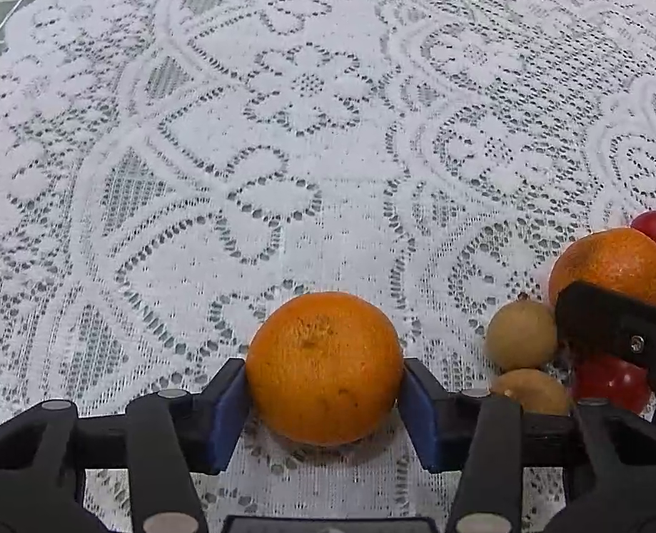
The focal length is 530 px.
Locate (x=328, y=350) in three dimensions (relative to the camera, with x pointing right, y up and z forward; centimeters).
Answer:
(0.0, -2.1, 13.3)

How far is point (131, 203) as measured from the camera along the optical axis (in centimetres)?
20.2

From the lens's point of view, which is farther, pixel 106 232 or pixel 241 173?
pixel 241 173

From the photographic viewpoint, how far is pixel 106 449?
92 mm

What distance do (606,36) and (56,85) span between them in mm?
352

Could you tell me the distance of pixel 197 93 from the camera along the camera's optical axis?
0.781ft

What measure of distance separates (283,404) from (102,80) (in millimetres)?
193

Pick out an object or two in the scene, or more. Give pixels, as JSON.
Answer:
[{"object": "white lace cloth", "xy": [328, 89]}]

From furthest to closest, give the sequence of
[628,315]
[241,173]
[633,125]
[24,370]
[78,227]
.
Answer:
1. [633,125]
2. [241,173]
3. [78,227]
4. [24,370]
5. [628,315]

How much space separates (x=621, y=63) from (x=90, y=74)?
326 mm

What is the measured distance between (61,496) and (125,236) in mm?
145

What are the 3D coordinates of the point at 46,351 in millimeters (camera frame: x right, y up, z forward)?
(-99, -31, 168)

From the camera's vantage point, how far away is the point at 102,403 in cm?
16.2

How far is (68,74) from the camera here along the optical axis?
9.38 inches

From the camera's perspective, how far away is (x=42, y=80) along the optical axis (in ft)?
0.772

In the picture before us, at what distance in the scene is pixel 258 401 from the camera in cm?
14.0

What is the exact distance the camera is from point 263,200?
210 millimetres

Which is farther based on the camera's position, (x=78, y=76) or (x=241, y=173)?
(x=78, y=76)
